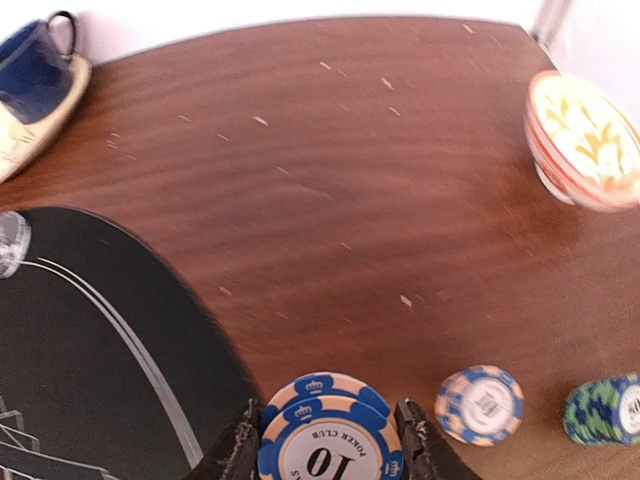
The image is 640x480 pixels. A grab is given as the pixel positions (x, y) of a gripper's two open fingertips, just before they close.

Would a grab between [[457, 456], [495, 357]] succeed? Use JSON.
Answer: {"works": true}

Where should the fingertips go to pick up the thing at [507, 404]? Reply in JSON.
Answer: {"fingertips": [[465, 461], [480, 349]]}

